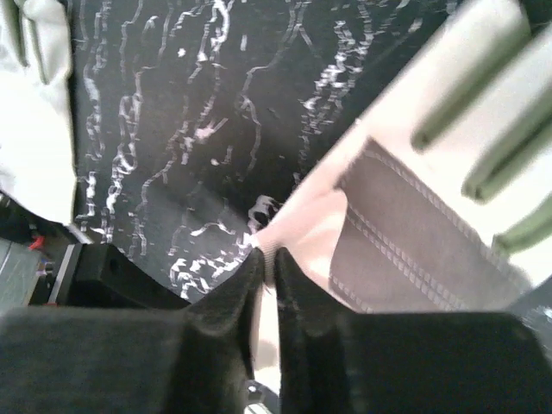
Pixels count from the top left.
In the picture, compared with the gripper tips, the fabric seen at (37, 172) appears higher.
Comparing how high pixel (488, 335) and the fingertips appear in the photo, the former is lower.
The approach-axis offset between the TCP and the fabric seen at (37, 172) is 20.8cm.
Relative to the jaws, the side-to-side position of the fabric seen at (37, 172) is 28.0cm left.
